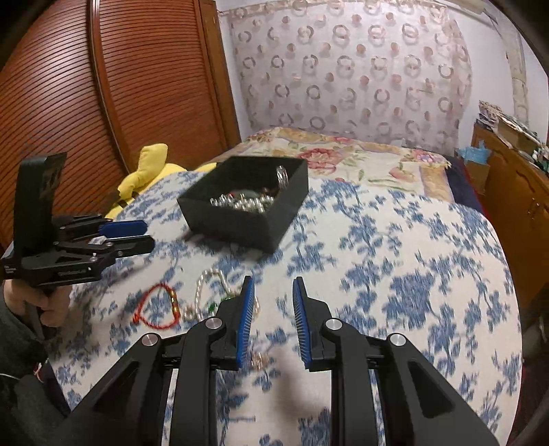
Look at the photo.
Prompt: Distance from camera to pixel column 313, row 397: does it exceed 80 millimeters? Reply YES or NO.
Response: YES

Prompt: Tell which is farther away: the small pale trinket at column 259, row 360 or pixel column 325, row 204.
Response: pixel column 325, row 204

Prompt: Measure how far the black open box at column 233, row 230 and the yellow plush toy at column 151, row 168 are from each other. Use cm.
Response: 58.4 centimeters

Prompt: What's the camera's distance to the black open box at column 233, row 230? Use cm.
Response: 23.0 centimeters

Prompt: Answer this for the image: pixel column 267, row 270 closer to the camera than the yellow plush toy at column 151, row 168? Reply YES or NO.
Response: YES

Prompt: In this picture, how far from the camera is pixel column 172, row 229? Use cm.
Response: 29.4 centimeters

